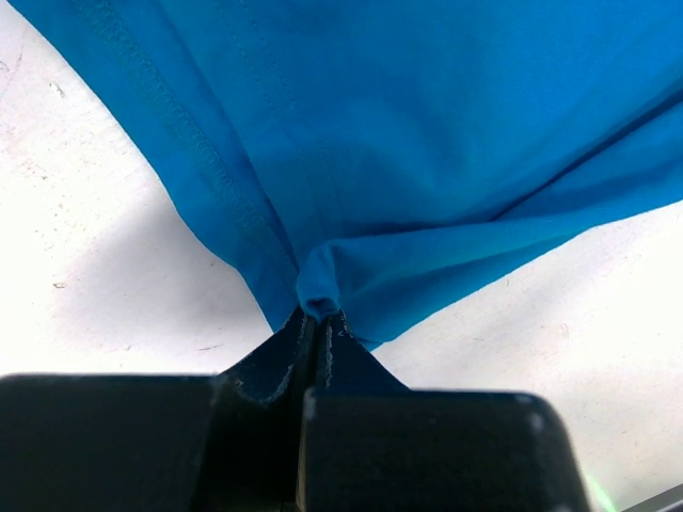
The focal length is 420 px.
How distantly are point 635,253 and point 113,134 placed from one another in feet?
0.654

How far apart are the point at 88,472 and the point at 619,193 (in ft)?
0.566

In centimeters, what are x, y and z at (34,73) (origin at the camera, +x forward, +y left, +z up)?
(11.7, 8.6, 5.3)

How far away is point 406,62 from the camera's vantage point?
12.5 cm

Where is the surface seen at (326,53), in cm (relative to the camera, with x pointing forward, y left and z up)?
(12.2, 0.4, 6.0)

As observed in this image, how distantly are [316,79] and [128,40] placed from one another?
53mm

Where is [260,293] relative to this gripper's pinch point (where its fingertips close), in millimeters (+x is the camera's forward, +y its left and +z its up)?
(2, 23, 5)

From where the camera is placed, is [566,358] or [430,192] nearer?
[430,192]

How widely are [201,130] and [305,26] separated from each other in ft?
0.143

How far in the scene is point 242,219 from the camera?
0.139 m

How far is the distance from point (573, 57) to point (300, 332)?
119mm

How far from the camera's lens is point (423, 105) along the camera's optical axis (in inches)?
5.17

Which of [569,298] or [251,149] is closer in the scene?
[251,149]

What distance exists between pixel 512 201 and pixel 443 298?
44 millimetres

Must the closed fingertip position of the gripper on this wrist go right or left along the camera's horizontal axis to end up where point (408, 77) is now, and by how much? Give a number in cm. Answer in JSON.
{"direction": "right", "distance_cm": 2.7}

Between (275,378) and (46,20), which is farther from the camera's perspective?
(46,20)

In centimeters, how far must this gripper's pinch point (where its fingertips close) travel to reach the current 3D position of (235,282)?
3.4

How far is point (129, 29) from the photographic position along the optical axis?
0.114 meters

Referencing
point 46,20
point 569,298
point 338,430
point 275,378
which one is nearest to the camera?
point 338,430

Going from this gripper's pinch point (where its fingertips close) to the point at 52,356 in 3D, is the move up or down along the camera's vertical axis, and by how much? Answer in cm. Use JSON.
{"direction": "down", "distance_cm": 2.0}

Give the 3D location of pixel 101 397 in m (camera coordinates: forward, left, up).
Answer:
(0.033, 0.019, -0.011)

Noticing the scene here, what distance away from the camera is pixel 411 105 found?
13.1 cm

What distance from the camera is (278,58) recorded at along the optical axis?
0.395ft

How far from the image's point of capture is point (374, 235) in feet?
0.484

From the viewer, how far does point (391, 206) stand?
142mm

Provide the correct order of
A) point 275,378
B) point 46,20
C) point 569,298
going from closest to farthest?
point 275,378 < point 46,20 < point 569,298

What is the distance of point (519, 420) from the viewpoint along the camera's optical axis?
32mm
